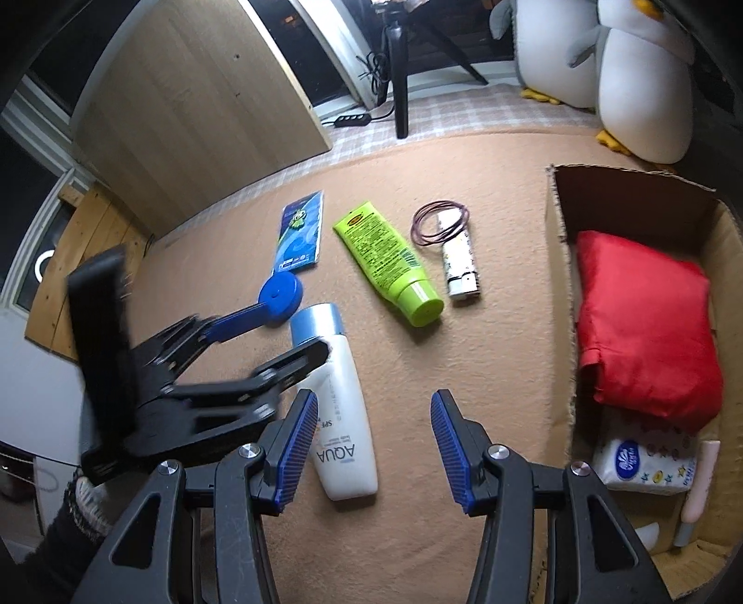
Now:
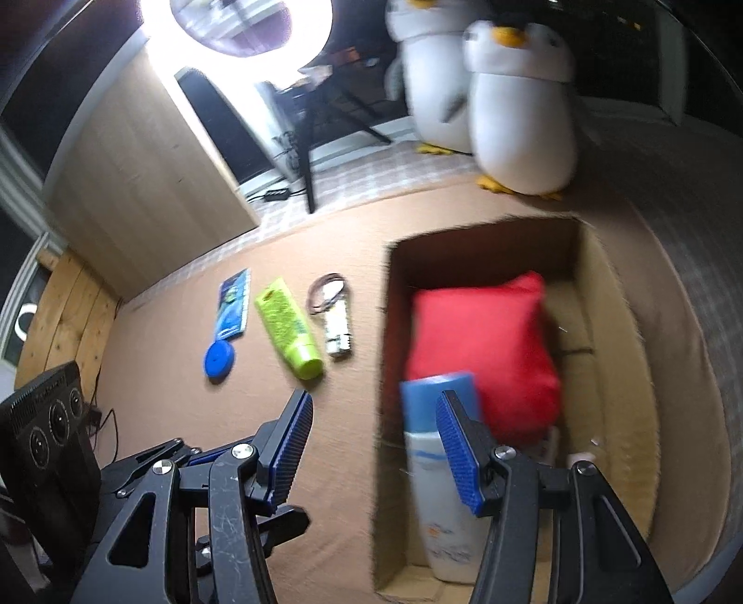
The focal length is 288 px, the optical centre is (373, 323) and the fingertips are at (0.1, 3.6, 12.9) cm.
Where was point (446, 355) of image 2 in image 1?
[632, 311]
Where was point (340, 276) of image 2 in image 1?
[455, 204]
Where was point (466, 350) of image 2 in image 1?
[652, 309]
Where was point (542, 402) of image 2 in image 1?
[718, 382]
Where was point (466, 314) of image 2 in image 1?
[643, 267]
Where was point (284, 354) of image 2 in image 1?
[386, 292]
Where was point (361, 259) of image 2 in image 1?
[479, 189]
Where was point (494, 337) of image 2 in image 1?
[680, 300]
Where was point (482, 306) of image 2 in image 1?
[657, 262]
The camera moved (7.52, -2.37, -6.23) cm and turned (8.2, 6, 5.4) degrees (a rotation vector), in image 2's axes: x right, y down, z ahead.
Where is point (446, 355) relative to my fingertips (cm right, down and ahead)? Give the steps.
Same point in image 1: (632, 311)
Lens distortion: too large to triangulate
Depth ≈ 18.0 cm
Right of the camera ≈ 4.7 cm
Down from the camera ≈ 2.1 cm
From the fingertips = (right, down, depth) − fingertips = (4.7, 2.1, 18.0) − (0.1, 3.6, 12.9) = (4.6, -1.5, 5.1) cm
Between the fingers? no
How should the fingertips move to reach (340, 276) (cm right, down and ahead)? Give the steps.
Same point in image 1: (455, 204)
Lens distortion: too large to triangulate
Depth ≈ 30.9 cm
Right of the camera = (x − centre x) × depth / focal length = (340 − 373) × 30.9 / 288 = -3.5 cm
Down from the camera = (y − centre y) × depth / focal length = (276 − 323) × 30.9 / 288 = -5.0 cm
From the fingertips = (right, down, depth) − fingertips = (-3.5, -5.0, 30.9) − (0.1, 3.6, 12.9) = (-3.6, -8.6, 18.0) cm
Between the fingers? no
